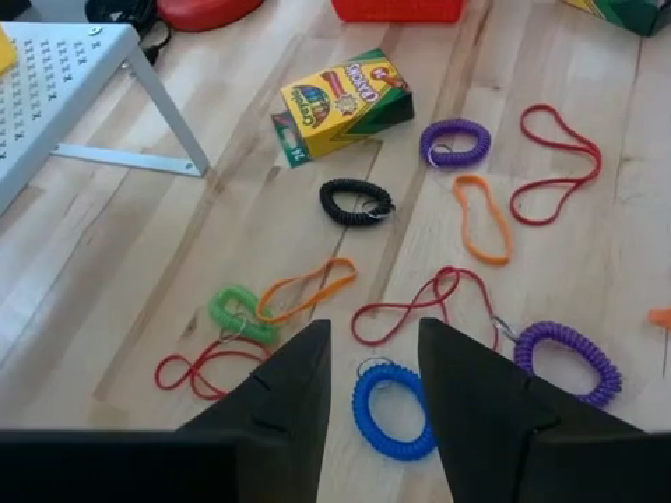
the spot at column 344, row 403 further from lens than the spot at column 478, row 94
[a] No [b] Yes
a
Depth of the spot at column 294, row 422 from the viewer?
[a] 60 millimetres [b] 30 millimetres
a
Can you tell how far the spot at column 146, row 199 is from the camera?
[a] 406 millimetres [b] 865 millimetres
a
